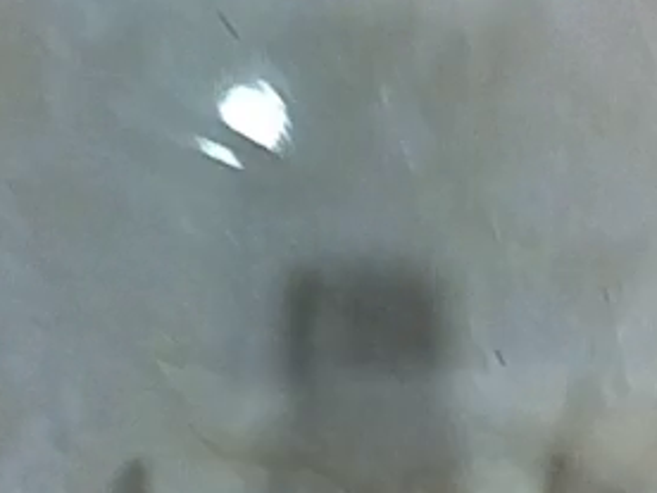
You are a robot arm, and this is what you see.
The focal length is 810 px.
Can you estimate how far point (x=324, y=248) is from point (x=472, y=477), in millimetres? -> 65
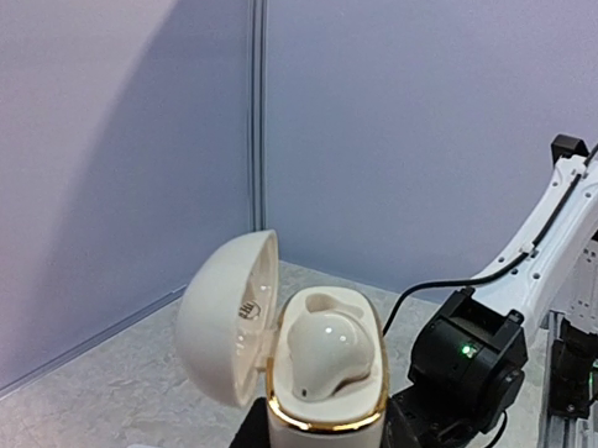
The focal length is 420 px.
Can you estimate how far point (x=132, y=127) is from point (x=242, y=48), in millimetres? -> 351
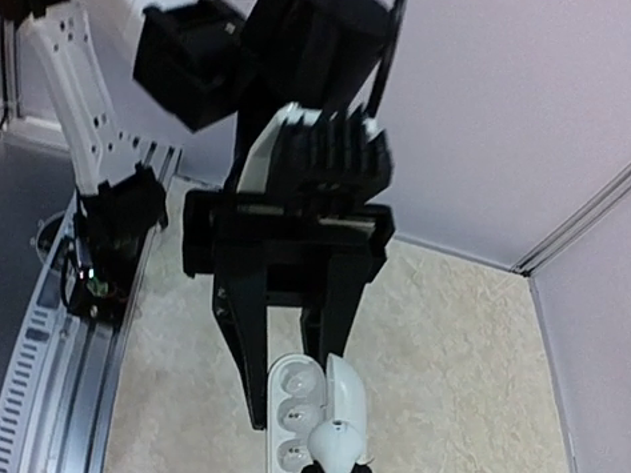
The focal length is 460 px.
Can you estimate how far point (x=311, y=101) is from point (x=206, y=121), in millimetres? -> 85
